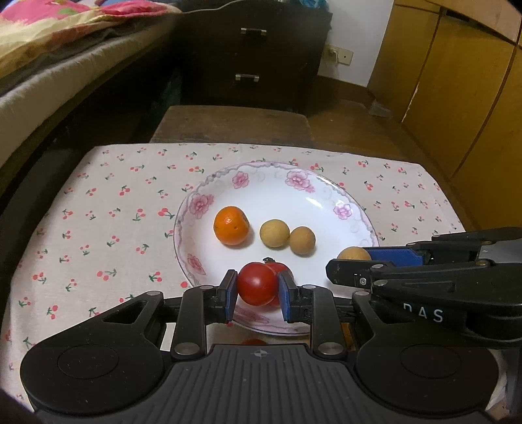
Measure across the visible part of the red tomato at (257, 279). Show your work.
True size ≈ 2.7 cm
Edges: (257, 262), (257, 305)
Size in the image = 305 − 262 = 43 px
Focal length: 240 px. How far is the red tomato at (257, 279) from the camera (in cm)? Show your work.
Depth = focal length × true size / size in the image = 240 × 2.7 / 43 = 15.1 cm
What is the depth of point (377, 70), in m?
1.073
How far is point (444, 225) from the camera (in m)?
0.292
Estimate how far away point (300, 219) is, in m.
0.256
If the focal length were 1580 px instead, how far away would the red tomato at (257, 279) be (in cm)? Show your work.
Depth = focal length × true size / size in the image = 1580 × 2.7 / 43 = 99.2 cm
